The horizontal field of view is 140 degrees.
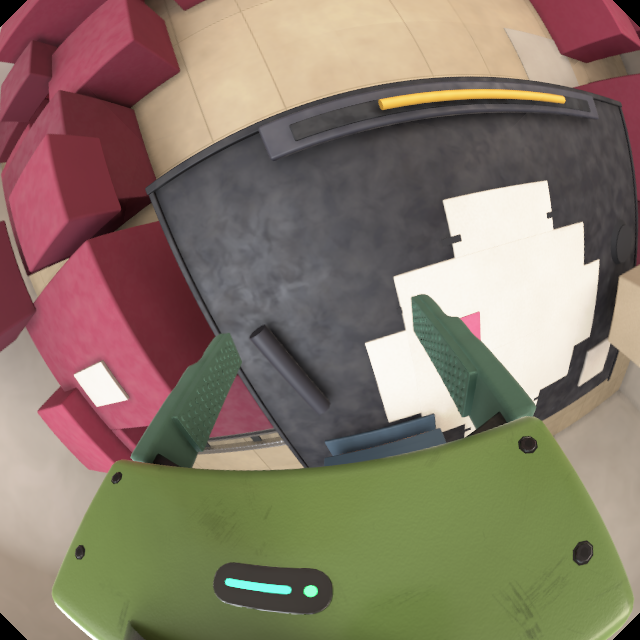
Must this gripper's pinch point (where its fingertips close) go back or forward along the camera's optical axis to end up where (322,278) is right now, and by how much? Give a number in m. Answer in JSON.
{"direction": "forward", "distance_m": 0.253}

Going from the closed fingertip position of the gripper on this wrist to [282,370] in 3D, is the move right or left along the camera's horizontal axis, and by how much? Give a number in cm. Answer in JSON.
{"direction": "left", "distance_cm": 6.4}

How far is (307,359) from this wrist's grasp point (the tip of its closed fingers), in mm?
327

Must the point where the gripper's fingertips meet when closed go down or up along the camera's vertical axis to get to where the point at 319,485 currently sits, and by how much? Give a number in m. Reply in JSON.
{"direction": "down", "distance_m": 0.023}

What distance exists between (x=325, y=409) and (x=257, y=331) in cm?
19.7

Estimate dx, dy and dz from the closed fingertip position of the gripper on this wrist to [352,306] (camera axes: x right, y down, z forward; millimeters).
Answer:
(52, -29, 273)

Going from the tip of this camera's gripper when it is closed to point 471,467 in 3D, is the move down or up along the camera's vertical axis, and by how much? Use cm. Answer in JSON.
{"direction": "down", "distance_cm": 1.9}

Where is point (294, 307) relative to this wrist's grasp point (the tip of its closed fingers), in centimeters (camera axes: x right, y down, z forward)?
(-4.2, -2.7, 27.5)

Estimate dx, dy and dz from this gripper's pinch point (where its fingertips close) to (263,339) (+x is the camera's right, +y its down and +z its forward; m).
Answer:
(-0.091, 0.024, 0.264)

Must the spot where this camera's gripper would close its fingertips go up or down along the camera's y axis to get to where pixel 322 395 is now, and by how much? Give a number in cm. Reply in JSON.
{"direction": "down", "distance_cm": 13.5}

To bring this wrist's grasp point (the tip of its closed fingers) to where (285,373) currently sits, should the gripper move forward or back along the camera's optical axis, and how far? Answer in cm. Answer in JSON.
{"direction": "forward", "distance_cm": 29.1}

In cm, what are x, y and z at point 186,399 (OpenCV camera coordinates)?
(-5.5, 3.3, 9.5)

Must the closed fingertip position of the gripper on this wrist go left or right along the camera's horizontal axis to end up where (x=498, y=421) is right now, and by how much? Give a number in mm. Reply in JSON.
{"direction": "right", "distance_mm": 48}

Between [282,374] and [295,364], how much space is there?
0.029 m

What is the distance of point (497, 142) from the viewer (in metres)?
0.284

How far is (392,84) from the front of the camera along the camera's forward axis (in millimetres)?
253

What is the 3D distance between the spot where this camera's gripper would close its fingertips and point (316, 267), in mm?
261

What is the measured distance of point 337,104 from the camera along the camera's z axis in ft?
0.847

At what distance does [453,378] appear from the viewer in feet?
0.284
